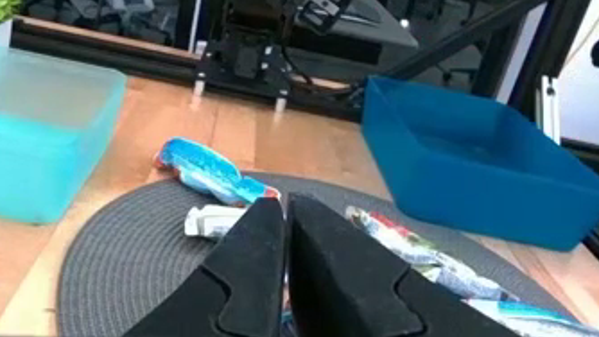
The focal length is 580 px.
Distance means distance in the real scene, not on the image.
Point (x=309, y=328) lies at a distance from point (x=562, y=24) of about 75.0 cm.
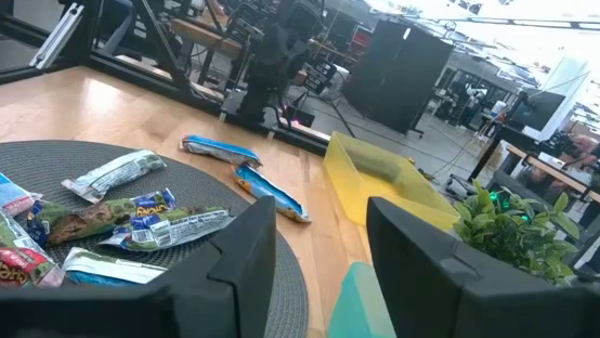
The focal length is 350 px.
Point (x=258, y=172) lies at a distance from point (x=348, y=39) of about 501.2 cm.
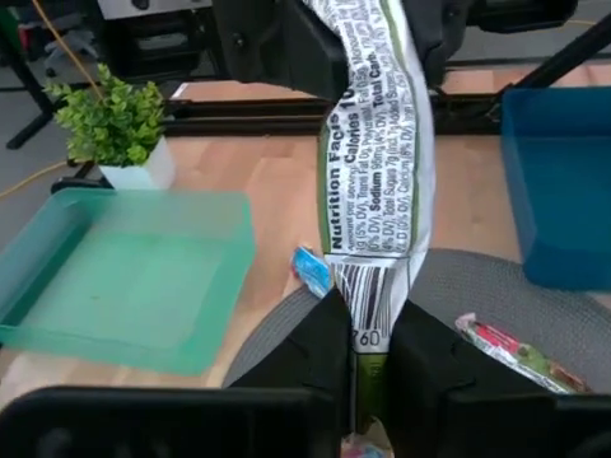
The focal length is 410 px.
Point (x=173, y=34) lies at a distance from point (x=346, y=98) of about 11.0 cm.
